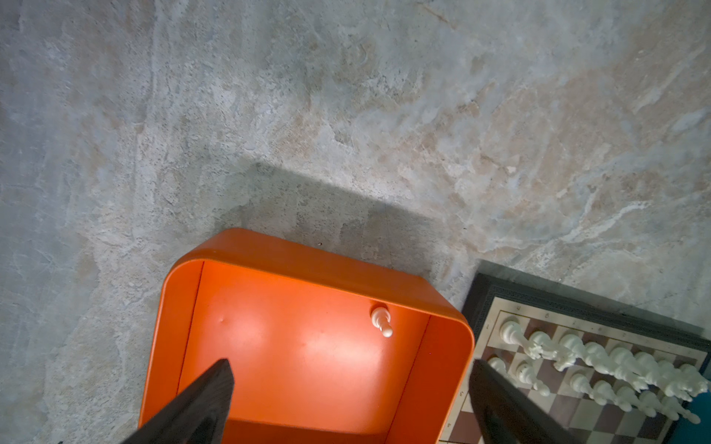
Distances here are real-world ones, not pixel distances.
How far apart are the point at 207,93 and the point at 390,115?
0.123m

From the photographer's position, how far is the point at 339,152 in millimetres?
181

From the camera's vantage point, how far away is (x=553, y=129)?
0.201m

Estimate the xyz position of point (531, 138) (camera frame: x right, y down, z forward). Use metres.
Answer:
(0.145, -0.067, 0.200)

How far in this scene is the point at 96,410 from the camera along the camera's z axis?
19.1 centimetres

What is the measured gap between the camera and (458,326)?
17.1 centimetres

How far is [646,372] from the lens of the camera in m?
0.217

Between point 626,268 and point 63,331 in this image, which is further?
point 626,268

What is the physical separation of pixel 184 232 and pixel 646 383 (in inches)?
14.30

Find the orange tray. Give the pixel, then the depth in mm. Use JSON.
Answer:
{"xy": [307, 254], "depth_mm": 173}

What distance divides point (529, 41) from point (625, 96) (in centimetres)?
9.8

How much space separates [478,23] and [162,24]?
0.684 feet

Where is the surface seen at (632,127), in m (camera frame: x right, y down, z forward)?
(0.238, -0.080, 0.211)

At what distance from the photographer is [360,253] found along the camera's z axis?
198 mm

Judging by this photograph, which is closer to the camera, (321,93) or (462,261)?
(321,93)

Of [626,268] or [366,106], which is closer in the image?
[366,106]

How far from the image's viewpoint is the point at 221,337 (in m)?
0.191

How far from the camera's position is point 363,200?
190 millimetres
